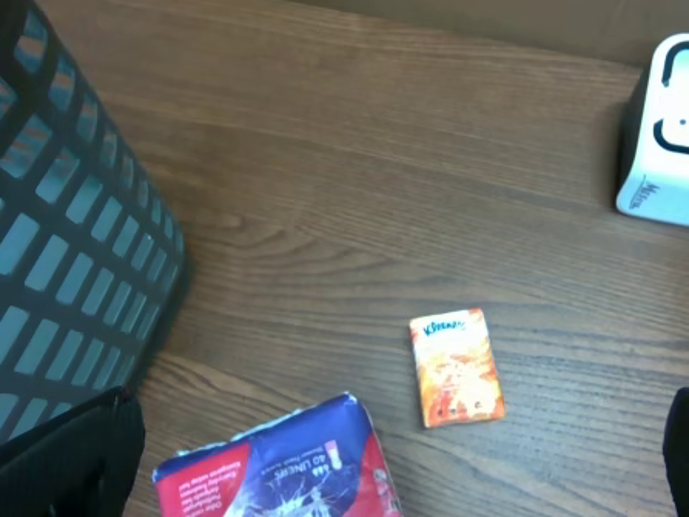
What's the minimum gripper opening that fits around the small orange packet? 0.052m
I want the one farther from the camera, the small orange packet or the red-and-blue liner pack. The small orange packet
